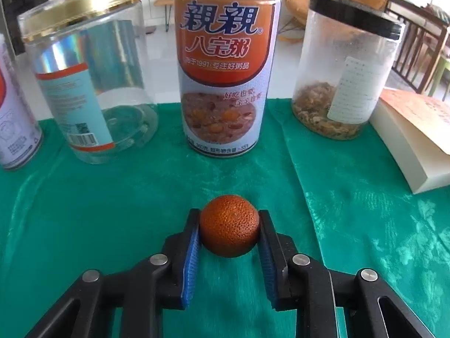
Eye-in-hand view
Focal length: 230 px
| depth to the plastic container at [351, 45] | 5.3 in. |
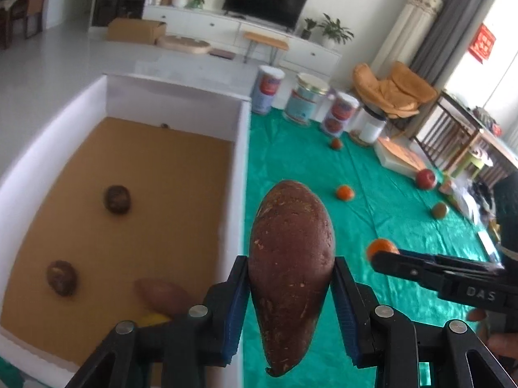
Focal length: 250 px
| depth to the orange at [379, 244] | 8.6 in. |
